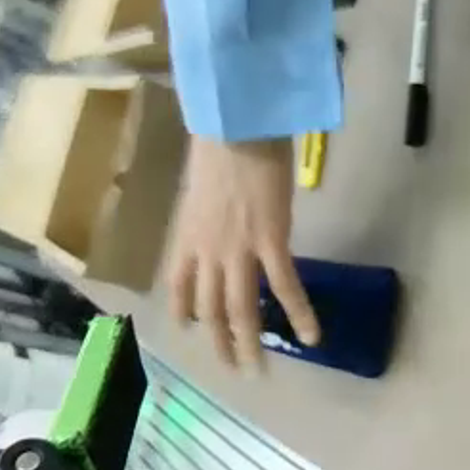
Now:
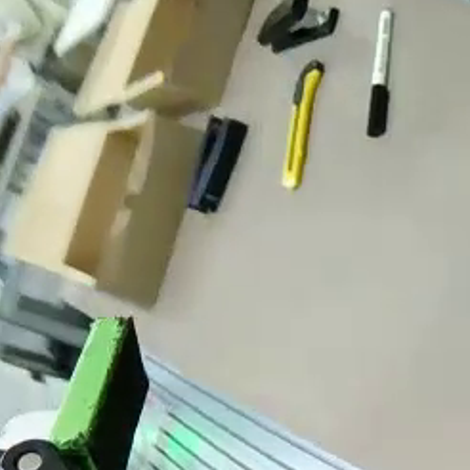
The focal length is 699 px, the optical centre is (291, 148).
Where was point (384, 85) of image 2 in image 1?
[424, 84]
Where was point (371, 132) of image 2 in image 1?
[409, 141]
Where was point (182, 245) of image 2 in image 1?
[178, 231]
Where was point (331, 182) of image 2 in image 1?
[359, 191]
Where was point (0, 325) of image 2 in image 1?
out of view
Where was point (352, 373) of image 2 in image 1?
[391, 420]
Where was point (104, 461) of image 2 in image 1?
on the gripper
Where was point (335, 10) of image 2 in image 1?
out of view
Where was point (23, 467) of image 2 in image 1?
on the gripper
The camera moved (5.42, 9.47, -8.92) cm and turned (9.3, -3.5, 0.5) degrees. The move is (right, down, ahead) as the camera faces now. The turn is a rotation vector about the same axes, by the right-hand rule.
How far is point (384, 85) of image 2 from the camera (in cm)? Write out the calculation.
Match in image 1: (424, 84)
Lens distortion: small
With the camera's turn undone = (424, 84) rotated by (-9.3, 3.5, -0.5) degrees = (469, 196)
Shift in y = 196 - 85 = 111 px
Pixels from centre = 196 - 148 = 48 px
Depth = (focal length * move down - pixels from centre * move ahead) / shift = (699 * 9.47 - 48 * (-8.92)) / 111 = (6619.53 - (-428.16)) / 111 = 7047.69 / 111 = 63.5 cm
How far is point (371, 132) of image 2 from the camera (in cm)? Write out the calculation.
Match in image 1: (409, 141)
Lens distortion: small
With the camera's turn undone = (409, 141) rotated by (-9.3, 3.5, -0.5) degrees = (456, 255)
Shift in y = 255 - 132 = 123 px
Pixels from centre = 255 - 148 = 107 px
Depth = (focal length * move down - pixels from centre * move ahead) / shift = (699 * 9.47 - 107 * (-8.92)) / 123 = (6619.53 - (-954.44)) / 123 = 7573.97 / 123 = 61.6 cm
